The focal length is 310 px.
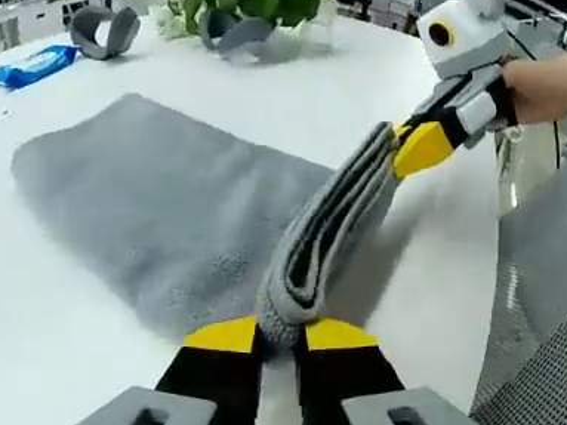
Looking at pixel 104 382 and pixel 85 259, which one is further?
pixel 85 259

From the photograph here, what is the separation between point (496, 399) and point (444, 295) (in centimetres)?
9.1

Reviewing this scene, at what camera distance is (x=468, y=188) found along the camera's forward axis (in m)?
0.320

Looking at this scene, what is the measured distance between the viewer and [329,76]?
538mm

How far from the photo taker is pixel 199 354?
0.271 feet

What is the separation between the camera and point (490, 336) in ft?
0.586

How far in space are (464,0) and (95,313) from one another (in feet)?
1.187

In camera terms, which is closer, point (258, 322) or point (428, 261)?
point (258, 322)

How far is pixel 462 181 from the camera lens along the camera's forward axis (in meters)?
0.329

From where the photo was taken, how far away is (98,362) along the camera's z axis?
135 mm

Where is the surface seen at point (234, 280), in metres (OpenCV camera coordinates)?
(-0.028, 0.039, 0.176)

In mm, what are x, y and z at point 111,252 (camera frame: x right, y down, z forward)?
(-109, 28, 178)

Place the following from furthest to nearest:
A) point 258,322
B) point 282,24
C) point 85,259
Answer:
point 282,24
point 85,259
point 258,322

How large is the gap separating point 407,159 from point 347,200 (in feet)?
0.233

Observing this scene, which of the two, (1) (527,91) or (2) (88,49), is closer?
(1) (527,91)

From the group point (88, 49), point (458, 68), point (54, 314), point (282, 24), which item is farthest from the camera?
point (282, 24)

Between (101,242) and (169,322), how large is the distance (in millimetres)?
74

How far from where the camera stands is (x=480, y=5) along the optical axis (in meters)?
0.181

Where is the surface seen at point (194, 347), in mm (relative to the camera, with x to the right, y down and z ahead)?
(-27, 41, 86)

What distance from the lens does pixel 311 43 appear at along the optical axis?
2.313 feet

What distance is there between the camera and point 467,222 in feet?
0.895

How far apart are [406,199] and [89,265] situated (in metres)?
0.273

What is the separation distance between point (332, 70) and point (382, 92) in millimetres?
121
